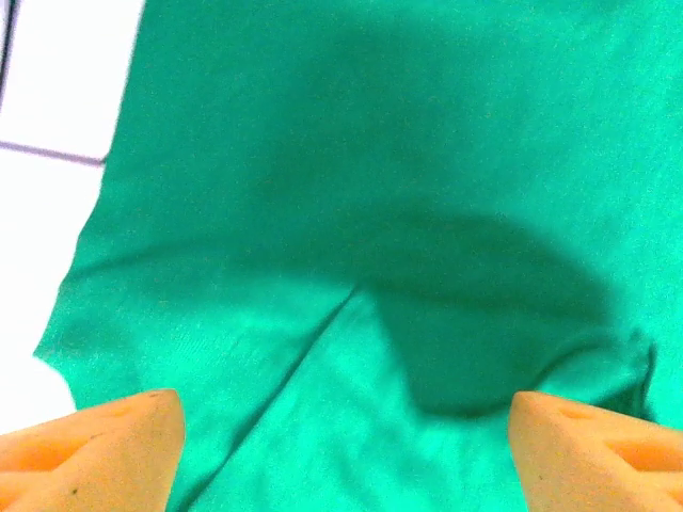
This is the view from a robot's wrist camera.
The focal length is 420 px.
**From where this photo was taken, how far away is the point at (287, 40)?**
~0.141 meters

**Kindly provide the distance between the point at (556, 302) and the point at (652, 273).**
~0.032 meters

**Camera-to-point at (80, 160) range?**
~0.149 meters

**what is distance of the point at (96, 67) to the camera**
~0.148 meters

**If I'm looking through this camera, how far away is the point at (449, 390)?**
~0.141 meters

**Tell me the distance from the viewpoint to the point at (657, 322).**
~0.135 meters

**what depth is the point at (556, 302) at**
~0.138 meters

